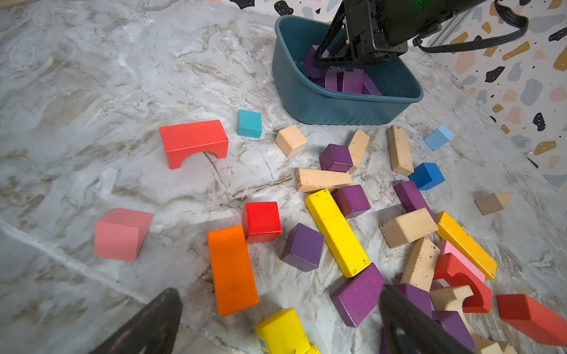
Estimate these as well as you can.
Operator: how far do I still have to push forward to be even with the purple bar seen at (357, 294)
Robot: about 6.1 centimeters
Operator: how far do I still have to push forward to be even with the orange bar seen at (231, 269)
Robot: about 4.6 centimeters
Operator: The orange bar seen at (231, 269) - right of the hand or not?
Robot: no
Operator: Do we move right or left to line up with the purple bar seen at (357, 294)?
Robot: right
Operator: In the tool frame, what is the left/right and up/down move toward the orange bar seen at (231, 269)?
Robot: 3.8 centimeters left, then 3.7 centimeters down
